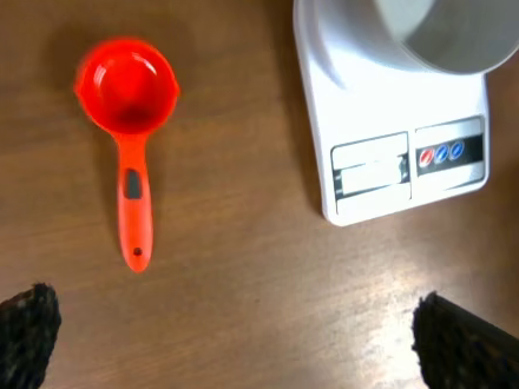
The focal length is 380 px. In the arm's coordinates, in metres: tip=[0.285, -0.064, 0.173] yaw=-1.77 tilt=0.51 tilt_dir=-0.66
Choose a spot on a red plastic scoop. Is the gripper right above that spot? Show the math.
Red plastic scoop: pixel (126, 84)
Where the gripper would land: (181, 222)
Offset right in the image ~ -0.037 m
Offset up in the image ~ 0.093 m
Image right, in the arm's axes = (cos(yaw), sin(yaw)) = (cos(-1.77), sin(-1.77)) = (-0.198, -0.980)
Image up, in the arm's axes = (-sin(yaw), cos(yaw)) = (0.980, -0.198)
Move = offset right * image right + offset up * image up = -0.037 * (-0.198, -0.980) + 0.093 * (0.980, -0.198) = (0.098, 0.018) m
New position = tip + move = (0.285, -0.064) + (0.098, 0.018) = (0.383, -0.046) m
Length of the move = sqrt(0.098**2 + 0.018**2) = 0.100 m
Lined up (within 0.02 m)? 0.100 >= 0.02, so no
